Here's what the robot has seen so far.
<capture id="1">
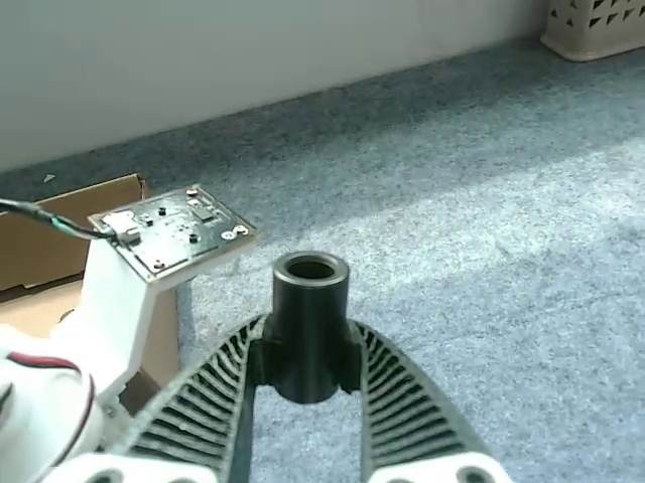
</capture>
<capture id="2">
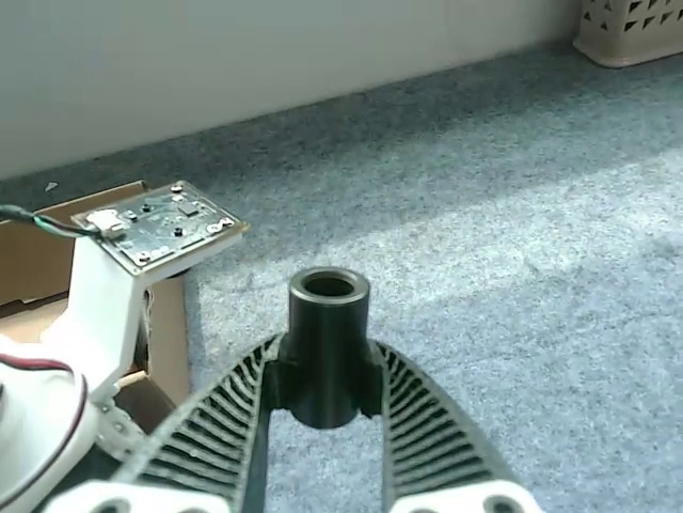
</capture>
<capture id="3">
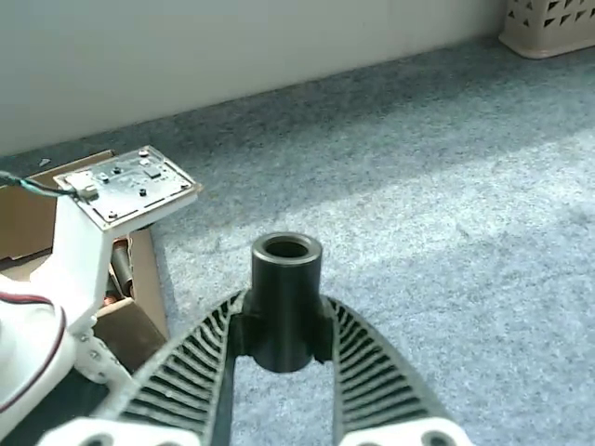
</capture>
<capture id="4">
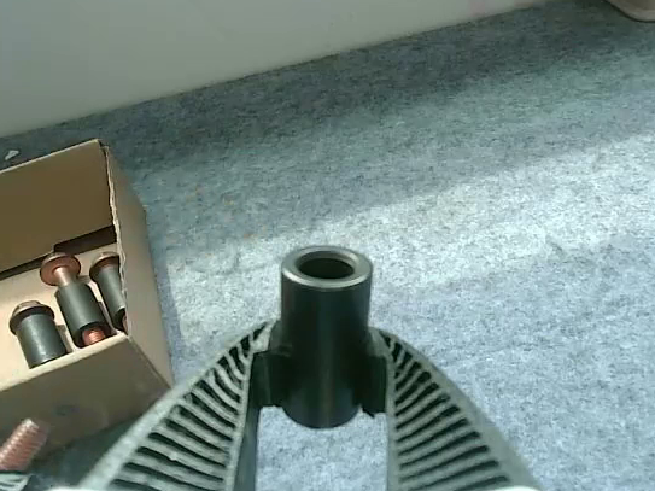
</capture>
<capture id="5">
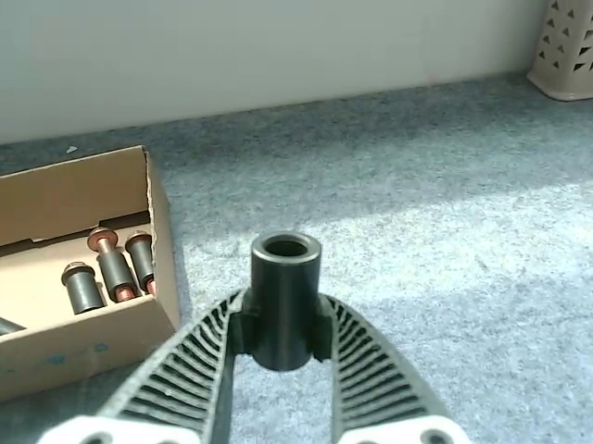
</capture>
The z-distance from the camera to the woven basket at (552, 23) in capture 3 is 0.399 m.
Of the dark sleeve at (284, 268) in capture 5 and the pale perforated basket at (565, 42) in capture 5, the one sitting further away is the pale perforated basket.
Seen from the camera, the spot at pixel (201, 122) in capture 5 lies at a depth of 0.447 m.
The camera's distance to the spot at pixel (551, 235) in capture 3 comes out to 0.269 m.
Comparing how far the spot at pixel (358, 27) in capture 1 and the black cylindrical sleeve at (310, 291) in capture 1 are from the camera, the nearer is the black cylindrical sleeve at (310, 291) in capture 1.
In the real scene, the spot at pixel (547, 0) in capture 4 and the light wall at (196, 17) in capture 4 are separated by 0.292 m, point to point.
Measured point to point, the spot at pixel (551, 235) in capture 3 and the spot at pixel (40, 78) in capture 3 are 0.453 m apart.
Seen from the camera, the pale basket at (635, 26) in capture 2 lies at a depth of 0.399 m.
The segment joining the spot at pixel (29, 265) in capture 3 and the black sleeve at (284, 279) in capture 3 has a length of 0.288 m.
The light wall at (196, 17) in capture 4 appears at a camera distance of 0.416 m.
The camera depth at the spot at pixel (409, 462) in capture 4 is 0.088 m.
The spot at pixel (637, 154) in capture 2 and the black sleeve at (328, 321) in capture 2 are 0.319 m apart.
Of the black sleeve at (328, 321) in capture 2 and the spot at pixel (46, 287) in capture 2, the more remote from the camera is the spot at pixel (46, 287) in capture 2.
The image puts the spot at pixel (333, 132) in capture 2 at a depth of 0.414 m.
